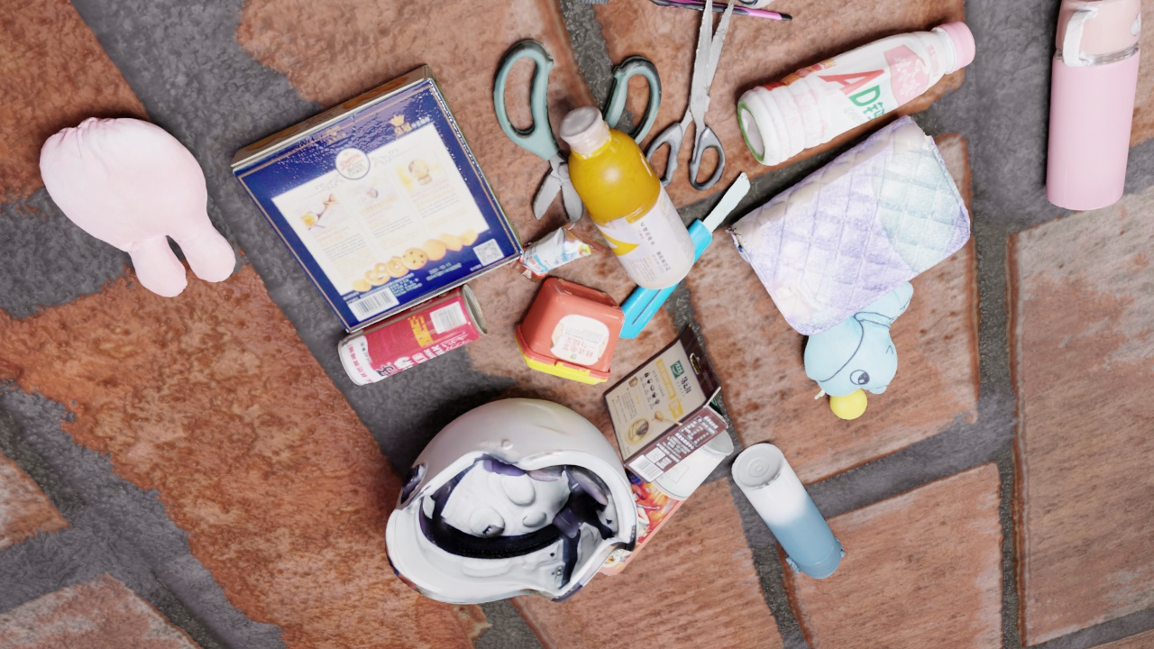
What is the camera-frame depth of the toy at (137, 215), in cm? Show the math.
Opposite edges: (62, 129), (227, 278)
Actual size across the view ≈ 18.3 cm
Size in the image = √((227 - 62)² + (278 - 129)²) = 222 px
Focal length ≈ 830 px
Distance = focal length × actual size / size in the image = 830 × 18.3 / 222 = 68.4 cm
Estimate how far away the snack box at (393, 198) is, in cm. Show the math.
Opposite edges: (286, 246), (476, 159)
Actual size across the view ≈ 18.0 cm
Size in the image = √((476 - 286)² + (246 - 159)²) = 209 px
Distance = focal length × actual size / size in the image = 830 × 18.0 / 209 = 71.5 cm
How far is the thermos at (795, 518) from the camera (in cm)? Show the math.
Opposite edges: (746, 448), (830, 574)
Actual size across the view ≈ 18.5 cm
Size in the image = √((830 - 746)² + (574 - 448)²) = 151 px
Distance = focal length × actual size / size in the image = 830 × 18.5 / 151 = 101.7 cm
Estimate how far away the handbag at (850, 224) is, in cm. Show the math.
Opposite edges: (764, 287), (948, 170)
Actual size across the view ≈ 20.6 cm
Size in the image = √((948 - 764)² + (287 - 170)²) = 218 px
Distance = focal length × actual size / size in the image = 830 × 20.6 / 218 = 78.4 cm
